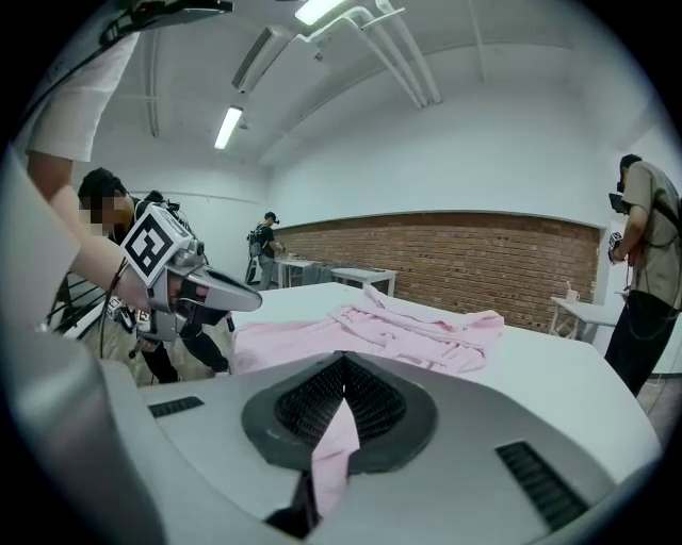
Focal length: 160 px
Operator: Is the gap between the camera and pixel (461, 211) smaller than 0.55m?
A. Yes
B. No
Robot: B. No
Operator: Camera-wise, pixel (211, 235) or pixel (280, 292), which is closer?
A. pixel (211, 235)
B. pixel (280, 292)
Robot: B. pixel (280, 292)
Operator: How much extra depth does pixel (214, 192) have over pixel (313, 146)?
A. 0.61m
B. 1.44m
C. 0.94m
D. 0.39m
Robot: D. 0.39m
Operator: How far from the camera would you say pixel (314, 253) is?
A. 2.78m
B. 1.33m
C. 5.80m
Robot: A. 2.78m
